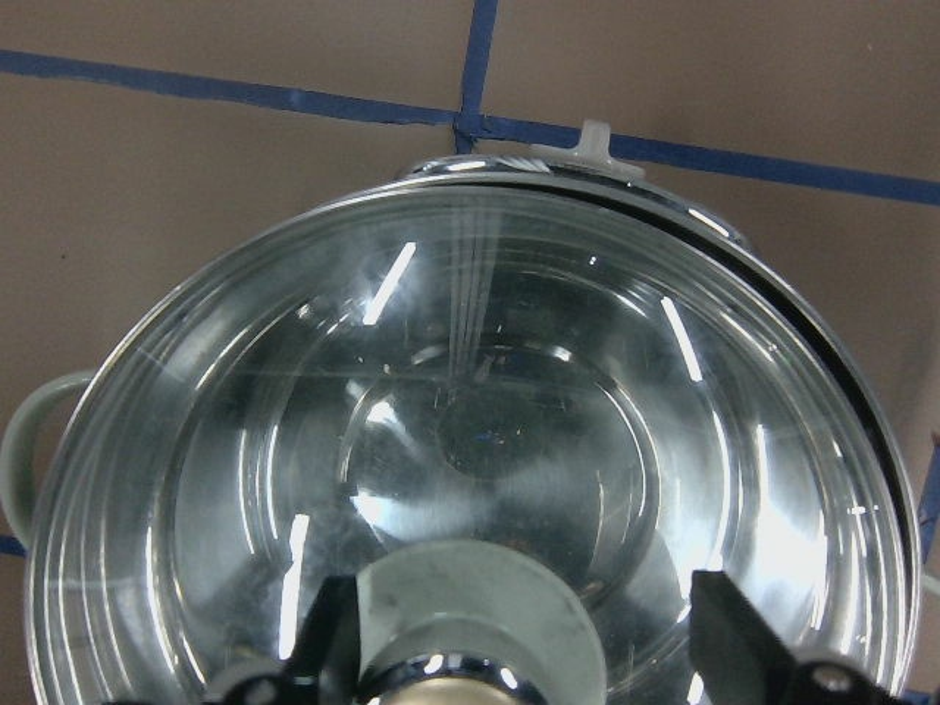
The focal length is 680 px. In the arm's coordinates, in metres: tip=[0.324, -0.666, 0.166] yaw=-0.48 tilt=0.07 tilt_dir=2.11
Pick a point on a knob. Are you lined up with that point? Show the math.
Knob: at (470, 619)
Going straight down, the gripper lands at: (523, 598)
Offset right in the picture ≈ -0.011 m
Offset up in the picture ≈ 0.001 m
Picture right, in the arm's axes = (cos(yaw), sin(yaw)) = (cos(-0.48), sin(-0.48)) = (0.887, -0.462)
Picture up, in the arm's axes = (-sin(yaw), cos(yaw)) = (0.462, 0.887)
Move = offset right × picture right + offset up × picture up = -0.011 × (0.887, -0.462) + 0.001 × (0.462, 0.887) = (-0.009, 0.006) m
Goal = tip + move = (0.324, -0.666) + (-0.009, 0.006) = (0.315, -0.660) m
Distance to move = √((-0.009)² + 0.006²) = 0.011 m
Lined up (within 0.02 m)? 0.011 < 0.02, so yes
